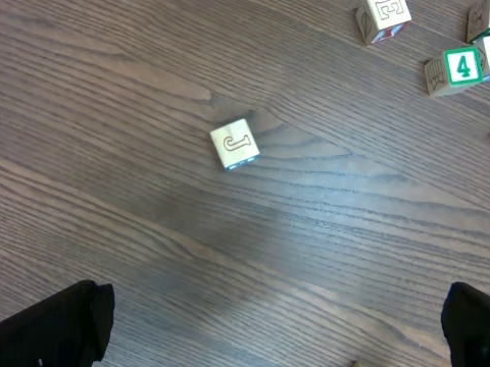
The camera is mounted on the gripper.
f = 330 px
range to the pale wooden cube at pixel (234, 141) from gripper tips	0.176 metres.
